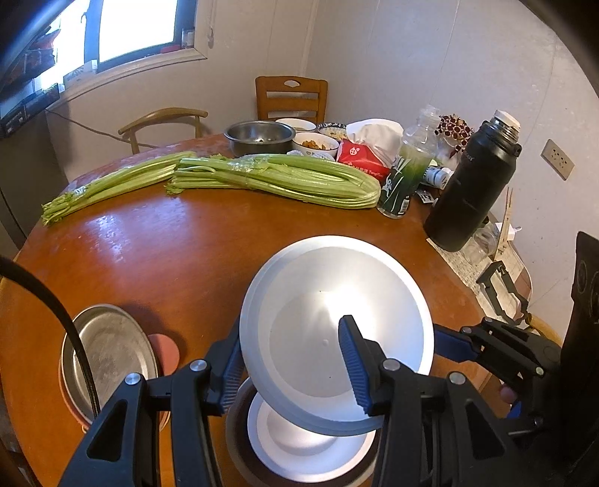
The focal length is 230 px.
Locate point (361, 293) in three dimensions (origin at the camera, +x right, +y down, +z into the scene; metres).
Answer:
(0.044, 0.022, 0.152)

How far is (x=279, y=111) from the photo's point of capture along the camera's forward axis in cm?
100.5

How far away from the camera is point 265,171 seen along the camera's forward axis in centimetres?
37.2

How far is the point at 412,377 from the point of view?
6.7 cm

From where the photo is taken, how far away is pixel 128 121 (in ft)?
2.578

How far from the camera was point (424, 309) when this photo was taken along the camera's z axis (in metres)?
0.120

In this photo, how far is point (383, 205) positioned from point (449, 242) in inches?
6.06

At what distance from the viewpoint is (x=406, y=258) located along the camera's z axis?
0.362 metres

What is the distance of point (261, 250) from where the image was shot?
32.8 cm

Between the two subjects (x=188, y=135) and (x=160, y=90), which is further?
(x=188, y=135)

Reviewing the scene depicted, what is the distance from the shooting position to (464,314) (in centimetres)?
30.4

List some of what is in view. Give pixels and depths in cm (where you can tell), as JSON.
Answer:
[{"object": "plate", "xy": [333, 326]}, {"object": "table", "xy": [169, 254], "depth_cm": 29.9}, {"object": "flask", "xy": [471, 194], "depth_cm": 29.6}, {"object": "tissue pack", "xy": [361, 157], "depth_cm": 42.5}, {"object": "celery", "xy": [284, 179], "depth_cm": 37.3}]

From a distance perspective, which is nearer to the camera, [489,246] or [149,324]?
[149,324]

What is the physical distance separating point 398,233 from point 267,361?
1.236 feet

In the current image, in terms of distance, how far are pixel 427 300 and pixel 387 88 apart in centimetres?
90.0

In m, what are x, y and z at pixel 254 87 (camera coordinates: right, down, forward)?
(-0.253, -1.002, 1.027)

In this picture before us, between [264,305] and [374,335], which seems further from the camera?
[374,335]

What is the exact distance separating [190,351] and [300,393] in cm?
16.1
